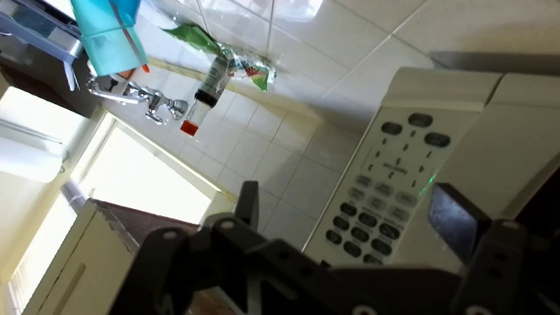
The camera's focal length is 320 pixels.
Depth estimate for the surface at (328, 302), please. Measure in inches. approximately 2.8 in
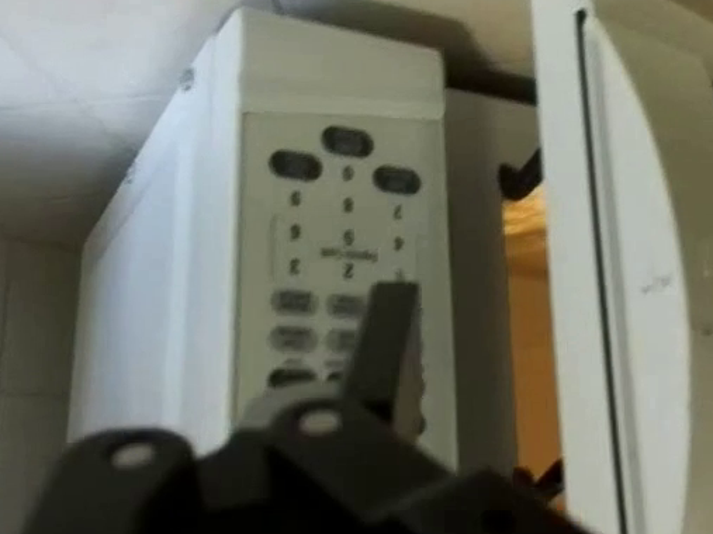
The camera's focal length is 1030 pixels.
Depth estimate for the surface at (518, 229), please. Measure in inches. approximately 15.7 in
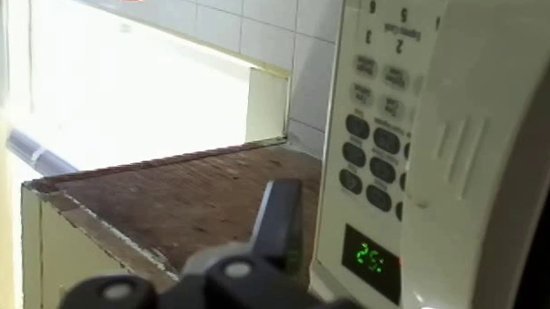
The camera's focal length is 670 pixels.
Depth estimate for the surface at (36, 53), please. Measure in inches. approximately 62.6 in
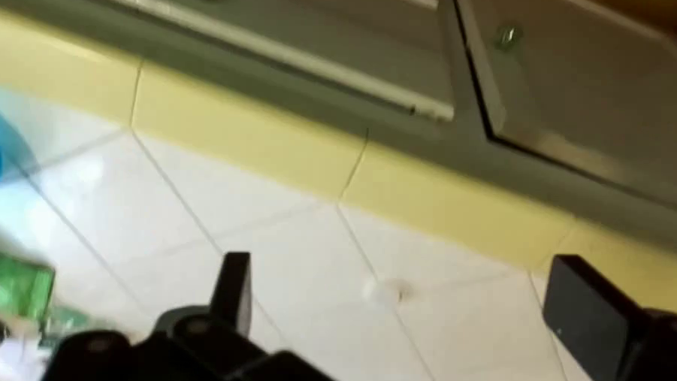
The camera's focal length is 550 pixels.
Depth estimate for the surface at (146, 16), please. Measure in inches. approximately 15.7 in
